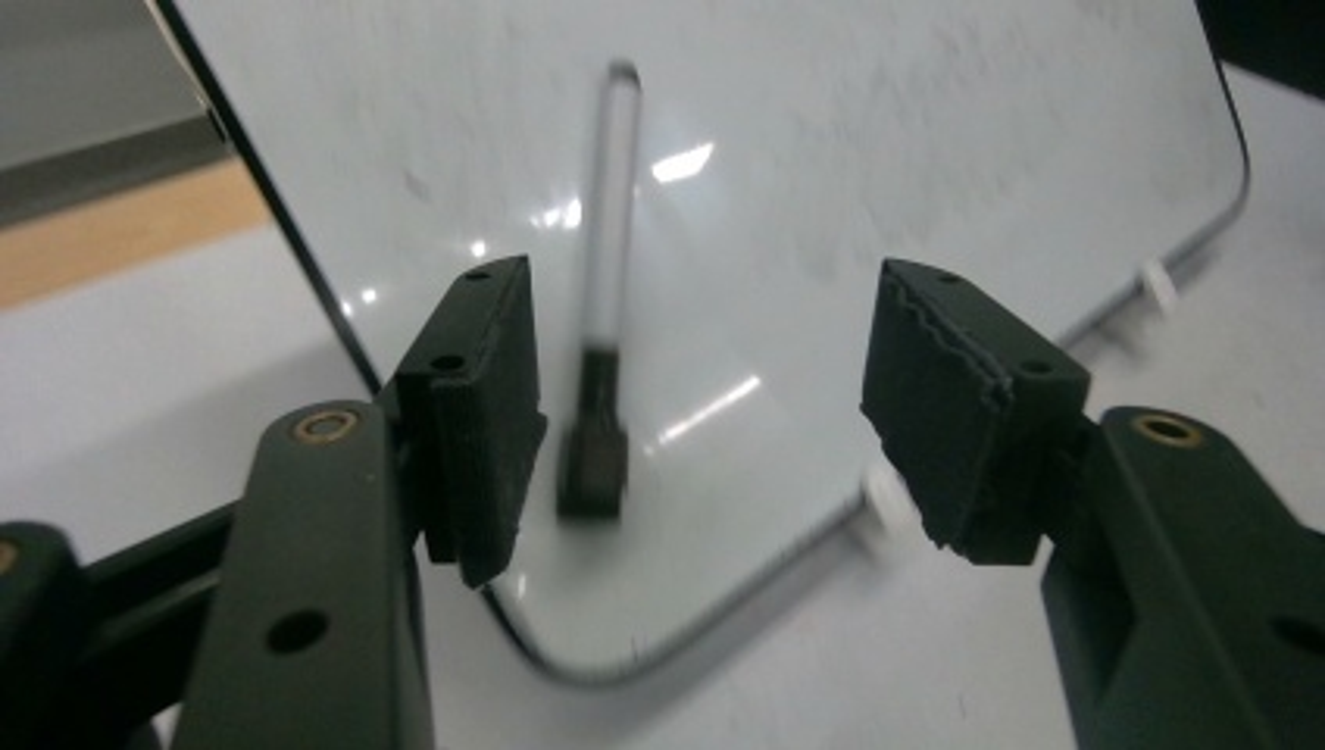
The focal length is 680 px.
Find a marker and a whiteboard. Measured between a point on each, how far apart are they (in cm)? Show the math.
Marker: at (610, 282), depth ≈ 18.3 cm
Whiteboard: at (907, 173), depth ≈ 23.2 cm
Difference in the image plane ≈ 10.8 cm
Depth difference = 23.2 − 18.3 = 4.9 cm
Straight-line distance = √(difference in the image plane² + depth difference²) = √(10.8² + 4.9²) = 11.9 cm
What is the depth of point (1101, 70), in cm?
28.3
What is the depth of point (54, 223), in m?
0.331
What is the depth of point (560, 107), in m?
0.179
